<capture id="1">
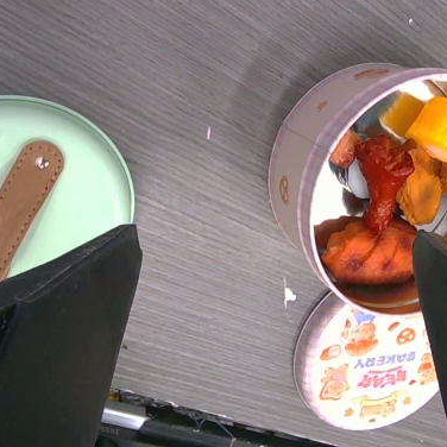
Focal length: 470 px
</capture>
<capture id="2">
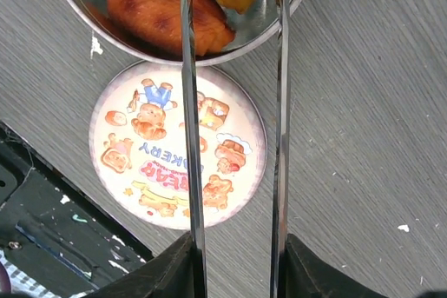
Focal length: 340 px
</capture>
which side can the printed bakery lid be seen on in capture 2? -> left
